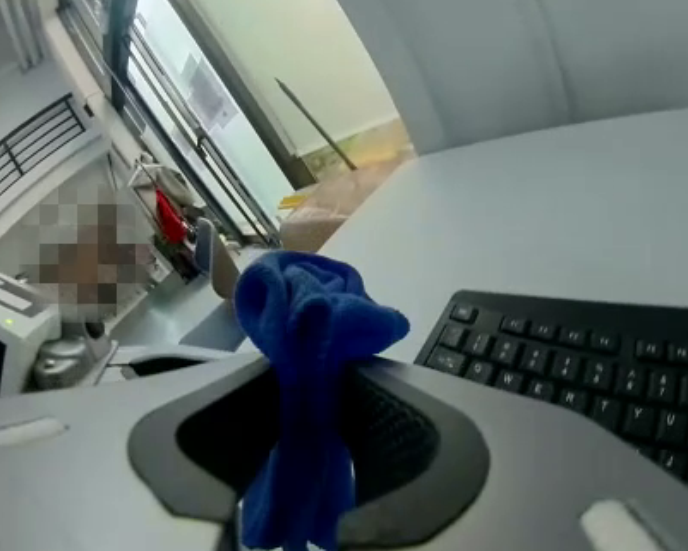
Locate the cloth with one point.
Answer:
(301, 323)

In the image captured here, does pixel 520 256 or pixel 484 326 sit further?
pixel 520 256

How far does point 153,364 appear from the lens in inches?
5.51

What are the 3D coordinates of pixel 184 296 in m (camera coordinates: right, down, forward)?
(-1.862, 0.302, 2.754)

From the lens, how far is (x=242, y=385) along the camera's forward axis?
0.253 ft

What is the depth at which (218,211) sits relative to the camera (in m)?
2.63

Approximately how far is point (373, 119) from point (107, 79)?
11.745ft

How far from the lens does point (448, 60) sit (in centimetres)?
41.7

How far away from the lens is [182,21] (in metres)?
0.84

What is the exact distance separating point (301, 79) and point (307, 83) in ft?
0.13

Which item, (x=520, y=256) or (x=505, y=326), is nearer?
(x=505, y=326)

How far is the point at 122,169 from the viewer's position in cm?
274.1

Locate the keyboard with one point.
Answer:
(652, 375)

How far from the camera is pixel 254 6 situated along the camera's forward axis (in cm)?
72.3

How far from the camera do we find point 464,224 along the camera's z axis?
0.30 metres

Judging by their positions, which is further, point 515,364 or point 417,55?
point 417,55

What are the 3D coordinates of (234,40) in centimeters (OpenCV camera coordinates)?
(-55.4, -120.1, 92.2)

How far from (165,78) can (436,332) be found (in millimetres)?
2383

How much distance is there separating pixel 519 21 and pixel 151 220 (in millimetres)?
3130
